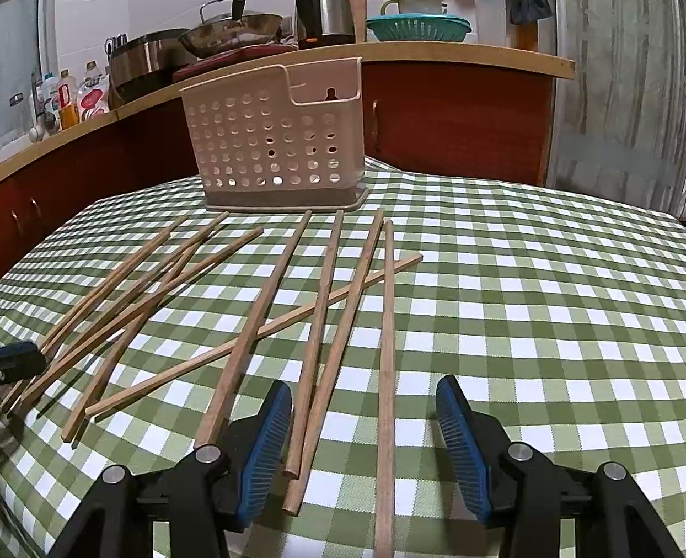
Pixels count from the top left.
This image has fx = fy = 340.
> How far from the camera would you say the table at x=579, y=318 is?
168 mm.
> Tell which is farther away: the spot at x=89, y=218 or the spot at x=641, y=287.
That's the spot at x=89, y=218.
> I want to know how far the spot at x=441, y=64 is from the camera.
Around 503 mm.
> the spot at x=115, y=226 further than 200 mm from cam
yep
